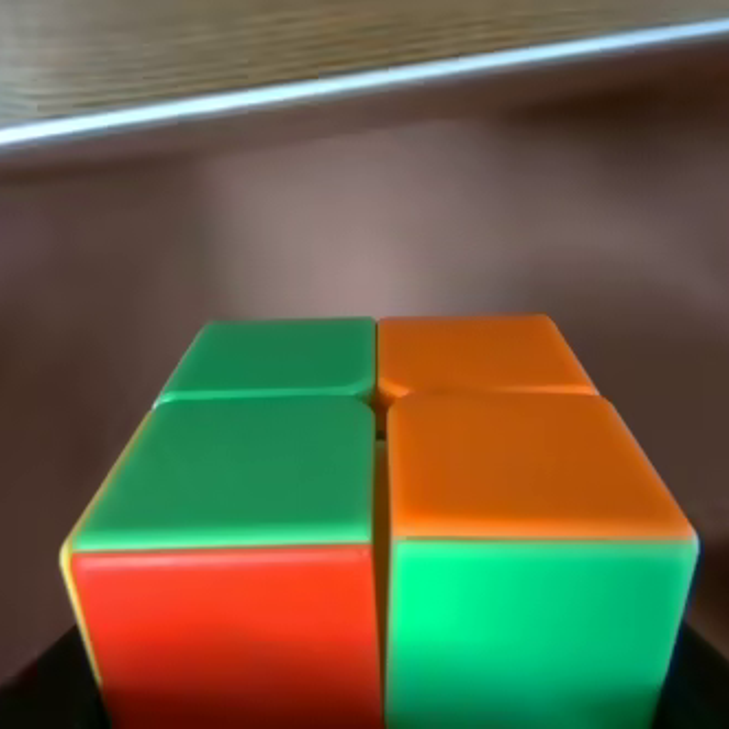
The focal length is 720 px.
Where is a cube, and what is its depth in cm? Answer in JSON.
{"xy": [543, 532], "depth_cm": 5.7}
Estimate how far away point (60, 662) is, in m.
0.064
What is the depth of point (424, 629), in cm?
5.9
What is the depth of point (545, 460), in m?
0.066
